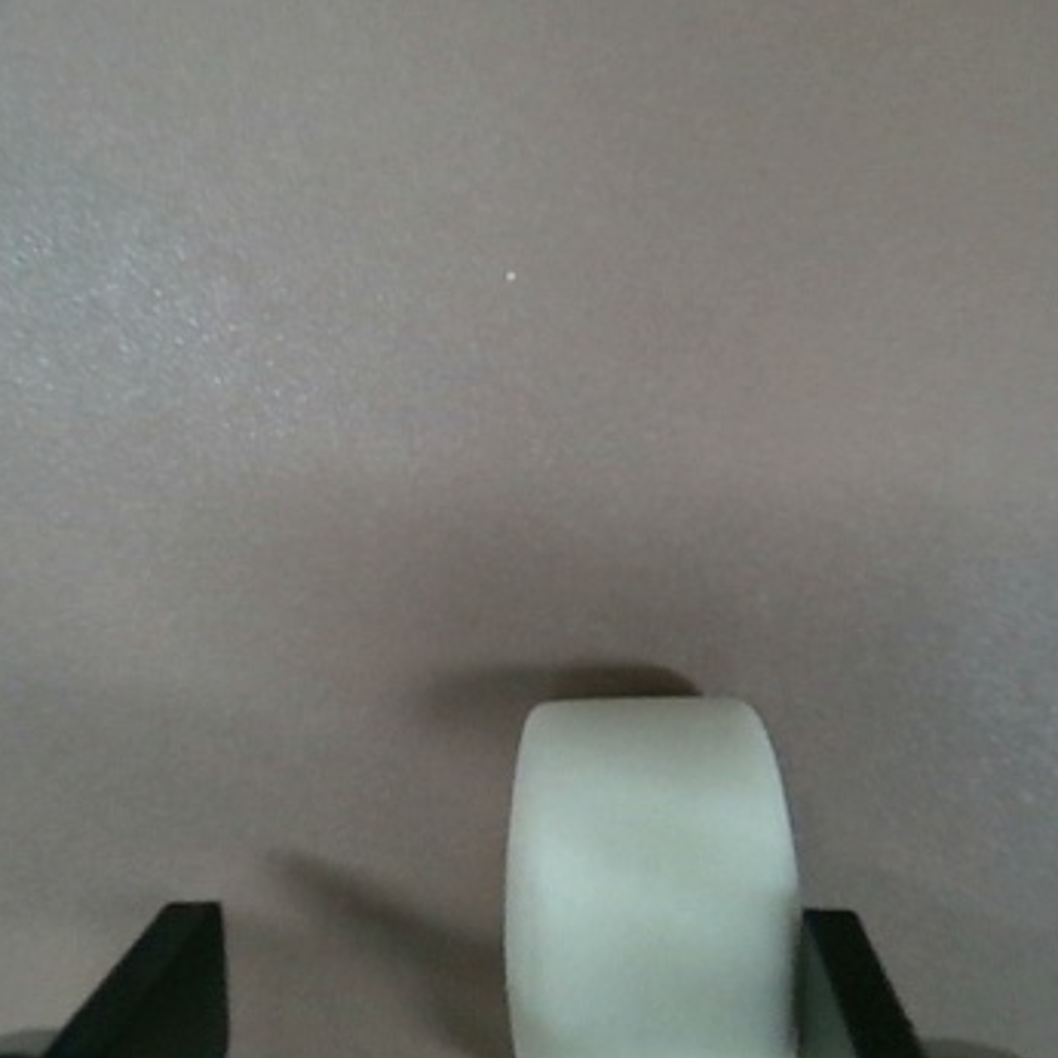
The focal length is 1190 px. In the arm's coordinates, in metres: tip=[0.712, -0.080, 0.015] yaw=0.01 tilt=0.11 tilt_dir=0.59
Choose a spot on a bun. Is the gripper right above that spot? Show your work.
Bun: pixel (642, 918)
Spot straight below the gripper: (508, 996)
Gap right in the image: about 0.016 m
Gap up in the image: about 0.019 m
Image right, in the arm's axes = (cos(yaw), sin(yaw)) = (cos(0.01), sin(0.01)) = (1.000, 0.010)
Image up, in the arm's axes = (-sin(yaw), cos(yaw)) = (-0.010, 1.000)
Move = gap right * image right + gap up * image up = 0.016 * (1.000, 0.010) + 0.019 * (-0.010, 1.000) = (0.016, 0.019) m
Goal = tip + move = (0.712, -0.080) + (0.016, 0.019) = (0.728, -0.061) m
Length of the move = sqrt(0.016^2 + 0.019^2) = 0.025 m
Lined up (within 0.02 m)? 0.025 >= 0.02, so no
